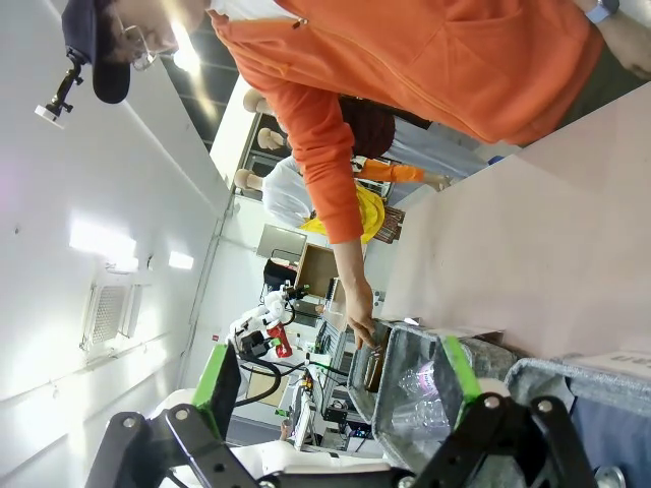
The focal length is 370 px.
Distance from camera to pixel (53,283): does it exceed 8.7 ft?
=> Nope.
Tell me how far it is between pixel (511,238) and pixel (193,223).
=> Roughly 14.2 ft.
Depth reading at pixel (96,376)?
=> Roughly 8.3 ft.
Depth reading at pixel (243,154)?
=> Roughly 14.6 ft.
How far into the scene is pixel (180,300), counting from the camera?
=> Roughly 14.5 ft.
